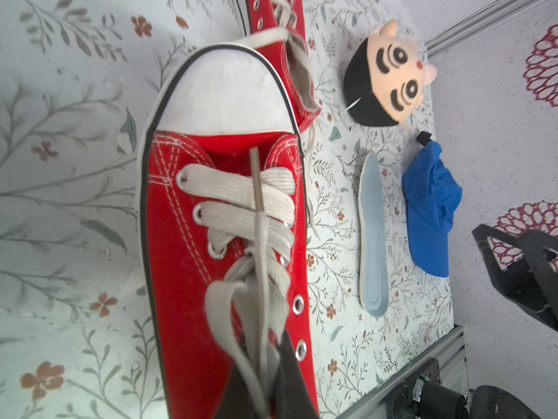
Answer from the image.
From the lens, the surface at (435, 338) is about 20.7 in away.
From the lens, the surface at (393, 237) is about 17.8 in away.
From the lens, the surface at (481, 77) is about 25.3 in away.
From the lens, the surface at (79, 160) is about 6.0 in away.
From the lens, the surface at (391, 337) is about 16.1 in away.
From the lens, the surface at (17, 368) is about 5.0 in away.
